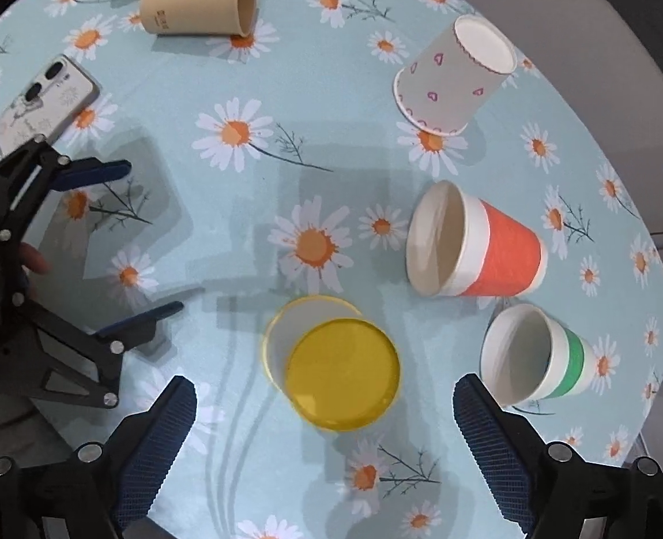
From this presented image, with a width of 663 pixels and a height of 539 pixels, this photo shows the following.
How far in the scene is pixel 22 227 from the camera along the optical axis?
0.141m

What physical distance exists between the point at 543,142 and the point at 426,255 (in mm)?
204

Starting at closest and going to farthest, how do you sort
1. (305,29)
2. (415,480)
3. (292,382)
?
(292,382), (415,480), (305,29)

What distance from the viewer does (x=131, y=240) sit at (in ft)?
0.726

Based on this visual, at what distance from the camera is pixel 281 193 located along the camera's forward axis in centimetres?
24.5

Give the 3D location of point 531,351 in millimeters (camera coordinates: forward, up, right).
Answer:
(269, -69, 175)

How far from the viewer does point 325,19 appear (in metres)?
0.269

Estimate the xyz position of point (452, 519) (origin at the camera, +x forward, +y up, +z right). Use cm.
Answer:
(24.6, -22.1, 11.0)

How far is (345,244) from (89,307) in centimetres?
19.2

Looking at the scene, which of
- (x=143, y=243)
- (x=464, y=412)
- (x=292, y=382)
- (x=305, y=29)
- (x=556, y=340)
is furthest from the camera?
(x=305, y=29)

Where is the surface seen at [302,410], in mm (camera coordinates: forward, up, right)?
(148, -62, -13)

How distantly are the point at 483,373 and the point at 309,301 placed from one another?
0.151m

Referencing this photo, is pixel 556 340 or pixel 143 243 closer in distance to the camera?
pixel 556 340

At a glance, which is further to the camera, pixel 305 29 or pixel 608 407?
pixel 608 407

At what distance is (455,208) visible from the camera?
0.212 meters

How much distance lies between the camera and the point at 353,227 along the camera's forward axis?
25.3 centimetres

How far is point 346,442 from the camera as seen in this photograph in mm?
236

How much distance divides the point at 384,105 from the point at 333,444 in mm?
265

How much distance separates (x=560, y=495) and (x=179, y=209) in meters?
0.253

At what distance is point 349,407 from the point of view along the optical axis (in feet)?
0.499

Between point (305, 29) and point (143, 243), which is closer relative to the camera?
point (143, 243)

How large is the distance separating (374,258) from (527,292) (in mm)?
118

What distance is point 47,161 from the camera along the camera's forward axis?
0.160 meters
